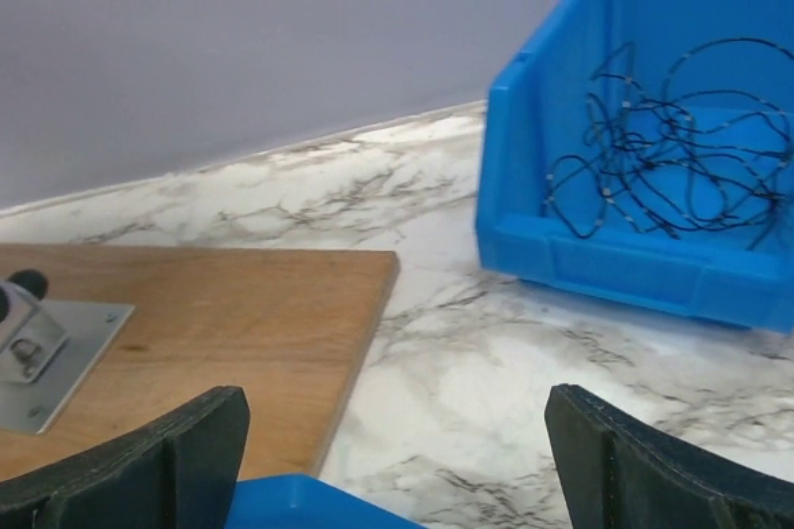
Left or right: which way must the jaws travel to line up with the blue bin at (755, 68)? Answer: Right
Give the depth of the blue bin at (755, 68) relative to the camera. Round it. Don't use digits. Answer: Thirty-six centimetres
